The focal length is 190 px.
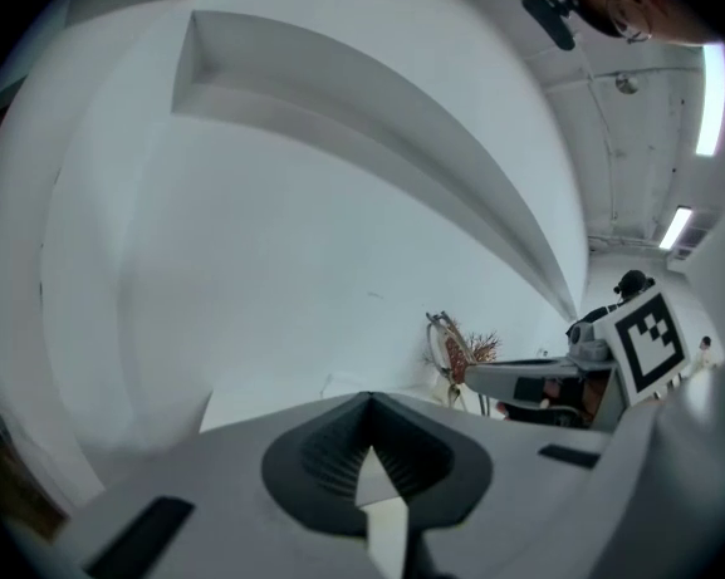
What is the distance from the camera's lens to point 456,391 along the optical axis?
491mm

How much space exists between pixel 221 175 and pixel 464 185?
0.700 meters

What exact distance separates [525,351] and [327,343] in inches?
59.02

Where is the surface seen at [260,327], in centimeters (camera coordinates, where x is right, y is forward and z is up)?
(-21.5, 37.1, -7.7)

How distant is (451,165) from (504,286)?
62.6cm

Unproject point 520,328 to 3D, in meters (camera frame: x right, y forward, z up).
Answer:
(1.001, 0.960, -0.238)

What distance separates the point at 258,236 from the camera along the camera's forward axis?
34.9cm

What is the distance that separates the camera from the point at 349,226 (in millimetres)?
427

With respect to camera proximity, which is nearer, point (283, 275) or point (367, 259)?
point (283, 275)

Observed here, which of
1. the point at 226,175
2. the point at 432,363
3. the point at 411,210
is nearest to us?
the point at 226,175

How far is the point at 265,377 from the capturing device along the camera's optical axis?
384mm

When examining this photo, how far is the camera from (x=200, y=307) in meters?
0.314

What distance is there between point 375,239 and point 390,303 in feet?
0.565

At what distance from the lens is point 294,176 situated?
14.16 inches

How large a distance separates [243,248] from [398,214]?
37.6cm

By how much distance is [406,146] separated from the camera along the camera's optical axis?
0.457 metres

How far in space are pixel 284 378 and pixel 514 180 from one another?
86.6cm

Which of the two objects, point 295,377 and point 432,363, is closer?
point 295,377

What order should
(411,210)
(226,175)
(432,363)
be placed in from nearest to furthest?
1. (226,175)
2. (411,210)
3. (432,363)

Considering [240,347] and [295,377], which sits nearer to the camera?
[240,347]

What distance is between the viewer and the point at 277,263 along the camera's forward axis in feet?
1.218

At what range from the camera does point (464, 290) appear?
63.5 centimetres

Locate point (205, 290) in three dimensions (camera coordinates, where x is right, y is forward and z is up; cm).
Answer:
(-30.8, 31.6, 0.1)
